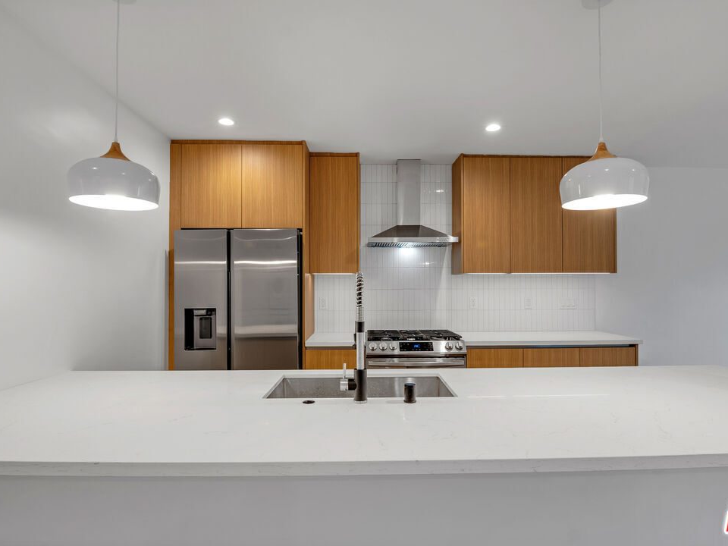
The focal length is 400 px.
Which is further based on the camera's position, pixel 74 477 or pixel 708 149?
pixel 708 149

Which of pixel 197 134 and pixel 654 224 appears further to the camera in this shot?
pixel 654 224

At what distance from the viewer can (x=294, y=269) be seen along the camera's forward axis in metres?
3.05

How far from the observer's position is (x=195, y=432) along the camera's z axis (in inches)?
47.5

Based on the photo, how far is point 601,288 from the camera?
3.88 metres

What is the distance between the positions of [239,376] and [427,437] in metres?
1.12

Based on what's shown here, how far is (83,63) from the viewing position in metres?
2.18

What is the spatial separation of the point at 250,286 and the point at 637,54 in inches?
107

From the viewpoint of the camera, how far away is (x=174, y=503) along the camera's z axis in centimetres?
117

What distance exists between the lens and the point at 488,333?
3736 mm

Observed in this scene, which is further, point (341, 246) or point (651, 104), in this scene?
point (341, 246)

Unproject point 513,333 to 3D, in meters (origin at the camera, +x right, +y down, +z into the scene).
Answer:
(1.39, 0.56, 3.73)

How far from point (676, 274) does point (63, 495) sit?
4.85 metres

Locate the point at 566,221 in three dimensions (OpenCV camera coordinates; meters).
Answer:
(1.80, -0.46, 3.55)

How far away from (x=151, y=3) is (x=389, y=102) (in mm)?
1351

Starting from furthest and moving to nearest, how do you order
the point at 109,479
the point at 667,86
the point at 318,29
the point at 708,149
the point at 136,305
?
the point at 708,149 > the point at 136,305 > the point at 667,86 > the point at 318,29 > the point at 109,479

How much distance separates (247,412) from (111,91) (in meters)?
2.23

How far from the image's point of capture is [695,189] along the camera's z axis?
12.9 ft

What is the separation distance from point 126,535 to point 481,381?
4.52 ft

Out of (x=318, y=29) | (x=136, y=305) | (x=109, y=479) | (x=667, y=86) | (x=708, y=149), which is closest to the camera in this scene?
(x=109, y=479)

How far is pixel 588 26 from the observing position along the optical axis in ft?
5.87

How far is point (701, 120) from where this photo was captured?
110 inches

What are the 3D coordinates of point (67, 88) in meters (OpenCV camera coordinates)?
(-1.54, -0.96, 2.16)
